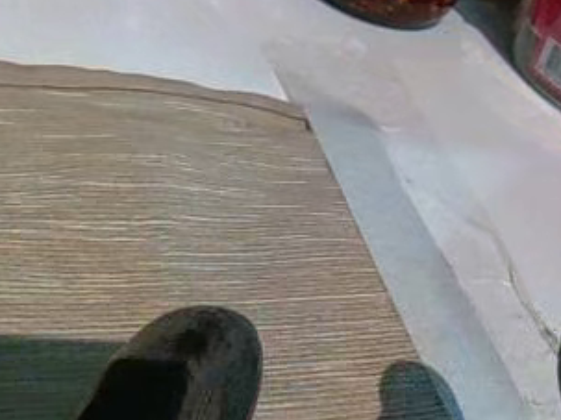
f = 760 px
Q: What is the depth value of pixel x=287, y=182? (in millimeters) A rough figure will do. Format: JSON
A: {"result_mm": 186}
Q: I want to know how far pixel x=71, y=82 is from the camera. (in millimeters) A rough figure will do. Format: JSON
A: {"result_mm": 194}
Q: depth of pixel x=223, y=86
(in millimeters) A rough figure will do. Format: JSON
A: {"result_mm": 217}
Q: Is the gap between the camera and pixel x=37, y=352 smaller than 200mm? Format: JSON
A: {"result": true}
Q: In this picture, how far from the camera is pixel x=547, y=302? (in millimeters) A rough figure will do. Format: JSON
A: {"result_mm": 177}
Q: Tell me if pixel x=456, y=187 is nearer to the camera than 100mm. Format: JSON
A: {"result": false}
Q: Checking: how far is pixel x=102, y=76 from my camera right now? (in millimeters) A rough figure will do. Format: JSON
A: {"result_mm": 200}
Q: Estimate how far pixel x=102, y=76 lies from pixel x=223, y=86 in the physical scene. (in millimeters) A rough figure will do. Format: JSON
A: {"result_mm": 34}
